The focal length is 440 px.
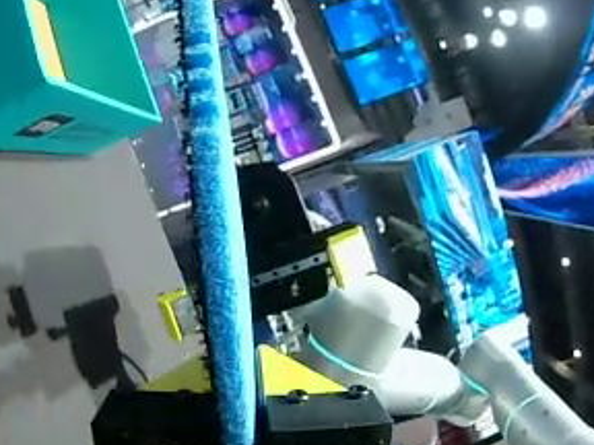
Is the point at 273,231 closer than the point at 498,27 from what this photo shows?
Yes

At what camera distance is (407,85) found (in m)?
6.476

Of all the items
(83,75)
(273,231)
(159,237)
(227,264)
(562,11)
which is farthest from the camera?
(562,11)

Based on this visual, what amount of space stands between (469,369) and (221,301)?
66.6 cm

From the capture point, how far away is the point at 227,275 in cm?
7.2

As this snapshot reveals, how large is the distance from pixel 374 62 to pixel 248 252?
6657 millimetres

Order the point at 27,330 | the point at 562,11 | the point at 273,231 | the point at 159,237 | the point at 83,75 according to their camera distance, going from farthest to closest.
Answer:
1. the point at 562,11
2. the point at 159,237
3. the point at 83,75
4. the point at 27,330
5. the point at 273,231

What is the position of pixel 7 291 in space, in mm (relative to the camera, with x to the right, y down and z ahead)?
(-275, 72, 349)

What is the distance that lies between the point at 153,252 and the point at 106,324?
11.65 inches

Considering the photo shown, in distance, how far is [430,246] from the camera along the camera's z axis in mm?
2503

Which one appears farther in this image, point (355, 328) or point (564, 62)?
point (564, 62)

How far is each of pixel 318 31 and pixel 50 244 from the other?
650.7cm

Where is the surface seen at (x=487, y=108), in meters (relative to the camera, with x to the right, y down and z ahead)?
(2.850, -1.636, 5.875)

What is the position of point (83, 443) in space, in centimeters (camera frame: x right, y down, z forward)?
(-21.3, 23.4, 37.0)

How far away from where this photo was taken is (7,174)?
406 mm

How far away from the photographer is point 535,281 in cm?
612.4

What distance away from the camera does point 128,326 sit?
1.933ft

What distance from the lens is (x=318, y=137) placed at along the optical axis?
654.7cm

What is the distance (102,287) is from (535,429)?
61.3 centimetres

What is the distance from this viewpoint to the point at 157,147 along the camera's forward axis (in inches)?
177.75

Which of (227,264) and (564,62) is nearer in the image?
(227,264)

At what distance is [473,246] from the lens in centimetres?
248.4

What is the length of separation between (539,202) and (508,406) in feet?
17.028
